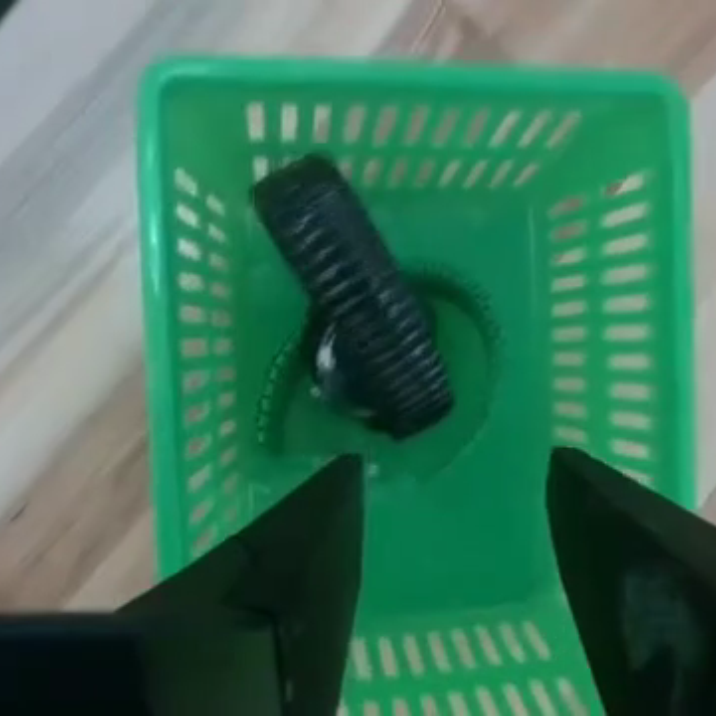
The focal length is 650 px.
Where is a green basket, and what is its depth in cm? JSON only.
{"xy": [512, 166], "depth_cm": 16.8}
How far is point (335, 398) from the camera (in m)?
0.158
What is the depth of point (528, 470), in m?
0.191
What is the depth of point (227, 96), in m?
0.124
